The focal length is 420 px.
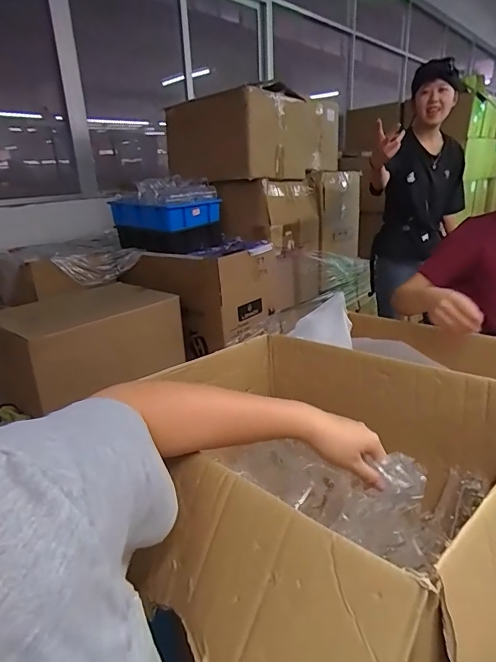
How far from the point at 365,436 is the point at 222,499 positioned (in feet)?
0.612

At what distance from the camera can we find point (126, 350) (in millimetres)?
1248

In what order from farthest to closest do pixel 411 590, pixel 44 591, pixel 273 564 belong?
pixel 273 564, pixel 411 590, pixel 44 591

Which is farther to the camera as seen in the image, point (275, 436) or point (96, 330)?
point (96, 330)

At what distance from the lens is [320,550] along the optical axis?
0.348 metres

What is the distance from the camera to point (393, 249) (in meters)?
1.959

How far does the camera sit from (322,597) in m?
0.335

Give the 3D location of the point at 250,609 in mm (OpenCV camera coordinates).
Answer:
(2, 241, 366)

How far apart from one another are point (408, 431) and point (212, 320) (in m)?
0.919

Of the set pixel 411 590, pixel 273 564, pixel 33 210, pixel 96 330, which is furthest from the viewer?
pixel 33 210

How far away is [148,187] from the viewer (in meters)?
1.679

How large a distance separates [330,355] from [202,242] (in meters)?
1.005

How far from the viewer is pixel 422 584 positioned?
0.301 m

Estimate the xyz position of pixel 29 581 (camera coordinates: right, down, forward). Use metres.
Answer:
(-0.092, 0.105, 0.178)

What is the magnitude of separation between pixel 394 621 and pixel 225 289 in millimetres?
1216

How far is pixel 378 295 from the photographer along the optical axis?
2080 millimetres

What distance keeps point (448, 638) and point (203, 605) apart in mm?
210

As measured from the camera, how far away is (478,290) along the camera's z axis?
4.178ft

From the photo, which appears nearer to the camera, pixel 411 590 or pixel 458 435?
pixel 411 590

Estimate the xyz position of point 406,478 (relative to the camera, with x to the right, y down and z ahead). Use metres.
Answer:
(0.191, 0.176, 0.507)

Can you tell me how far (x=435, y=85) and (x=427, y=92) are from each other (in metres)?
0.034

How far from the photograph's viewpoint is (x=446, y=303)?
38.31 inches

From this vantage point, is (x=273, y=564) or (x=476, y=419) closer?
(x=273, y=564)
